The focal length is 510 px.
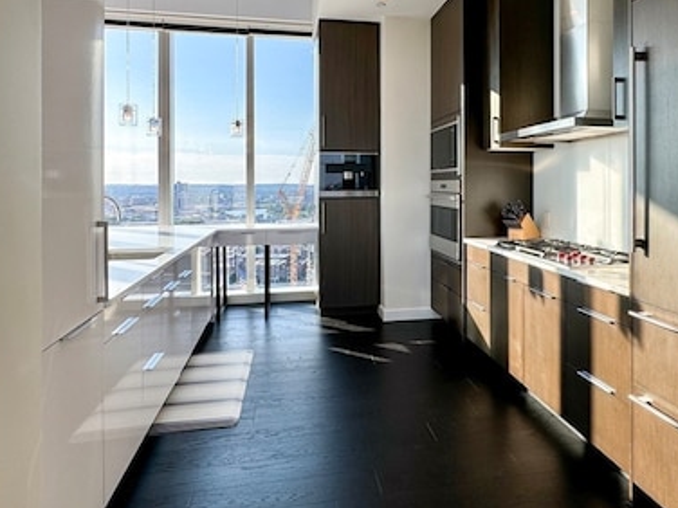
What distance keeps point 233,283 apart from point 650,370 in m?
4.51

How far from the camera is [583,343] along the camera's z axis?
7.74 ft

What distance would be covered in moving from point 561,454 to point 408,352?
1.61 metres

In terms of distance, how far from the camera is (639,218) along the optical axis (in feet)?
6.18

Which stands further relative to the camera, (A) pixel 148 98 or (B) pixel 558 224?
(A) pixel 148 98

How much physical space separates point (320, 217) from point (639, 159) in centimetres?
334

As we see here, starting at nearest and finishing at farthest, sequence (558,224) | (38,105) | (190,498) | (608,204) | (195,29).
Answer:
(38,105)
(190,498)
(608,204)
(558,224)
(195,29)

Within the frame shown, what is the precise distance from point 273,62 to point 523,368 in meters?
4.04

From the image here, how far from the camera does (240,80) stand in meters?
5.36

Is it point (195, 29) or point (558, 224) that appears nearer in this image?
point (558, 224)

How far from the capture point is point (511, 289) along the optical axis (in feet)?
10.3

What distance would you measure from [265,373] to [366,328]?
123cm

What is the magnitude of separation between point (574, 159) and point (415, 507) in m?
2.41

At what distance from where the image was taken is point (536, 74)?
136 inches

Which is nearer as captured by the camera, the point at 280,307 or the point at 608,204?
the point at 608,204

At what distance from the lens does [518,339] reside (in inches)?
121

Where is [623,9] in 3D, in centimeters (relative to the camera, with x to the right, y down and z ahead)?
(128, -109, 207)

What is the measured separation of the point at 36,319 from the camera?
1.45 m

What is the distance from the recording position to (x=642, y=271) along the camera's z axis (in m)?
1.88

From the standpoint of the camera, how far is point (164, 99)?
5.26m

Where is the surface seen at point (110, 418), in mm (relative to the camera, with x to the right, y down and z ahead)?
(-836, 594, 2109)

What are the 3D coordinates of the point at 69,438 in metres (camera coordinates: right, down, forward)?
(-0.80, 0.54, 1.73)

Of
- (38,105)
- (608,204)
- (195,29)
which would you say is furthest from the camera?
(195,29)
